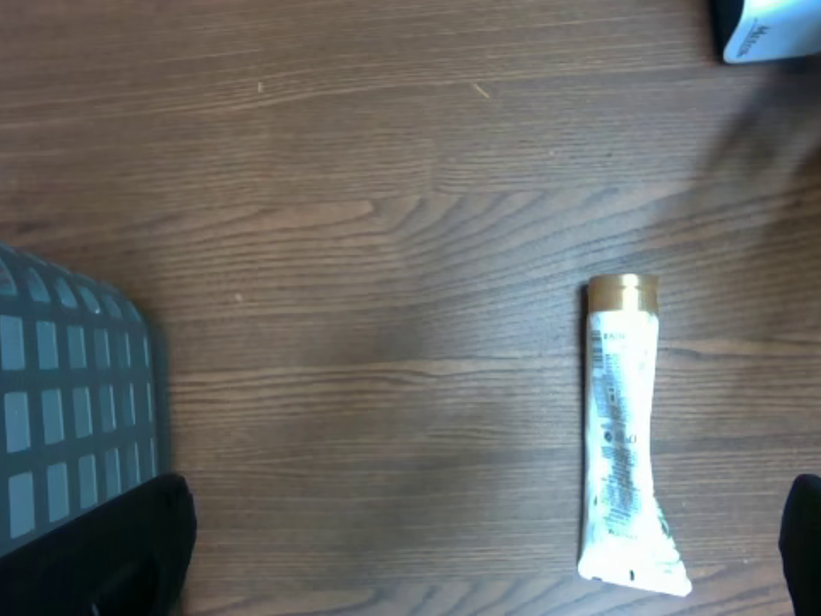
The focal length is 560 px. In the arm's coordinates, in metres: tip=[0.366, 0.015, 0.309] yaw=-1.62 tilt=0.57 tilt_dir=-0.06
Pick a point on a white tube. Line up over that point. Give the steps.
White tube: pixel (626, 550)
Spot straight below the gripper: (474, 404)
Error right in the image ≈ 0.101 m
Error up in the image ≈ -0.092 m
Image right, in the arm's axes = (cos(yaw), sin(yaw)) = (cos(-1.62), sin(-1.62)) = (-0.049, -0.999)
Image up, in the arm's axes = (-sin(yaw), cos(yaw)) = (0.999, -0.049)
Move = error right × image right + error up × image up = 0.101 × (-0.049, -0.999) + (-0.092) × (0.999, -0.049) = (-0.097, -0.096) m
New position = tip + move = (0.366, 0.015) + (-0.097, -0.096) = (0.269, -0.081) m
Distance to move = √((-0.097)² + (-0.096)²) = 0.136 m
Lined up to begin with (within 0.02 m)? 0.136 ≥ 0.02, so no
